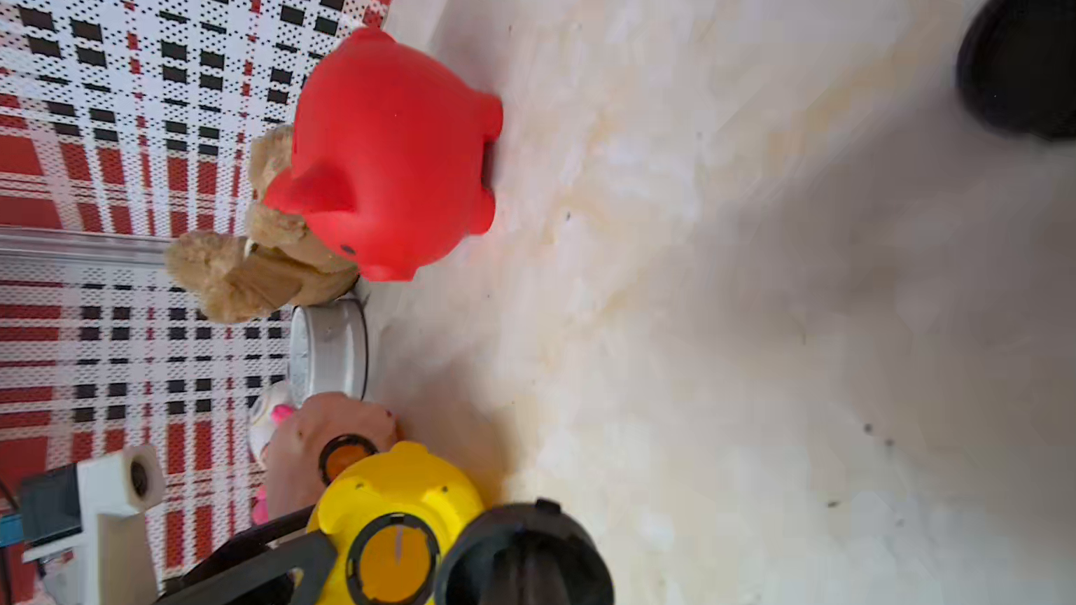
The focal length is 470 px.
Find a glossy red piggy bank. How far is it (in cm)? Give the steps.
Position in the image: (395, 128)
Endpoints: (338, 252), (449, 70)
Span in pixels = √((449 − 338)² + (252 − 70)²) = 213 px
Real span ≈ 10.8 cm
Distance = focal length × real span ÷ span in pixels = 470 × 10.8 ÷ 213 = 23.8 cm
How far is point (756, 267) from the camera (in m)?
0.15
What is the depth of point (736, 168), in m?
0.16
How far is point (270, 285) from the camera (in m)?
0.40
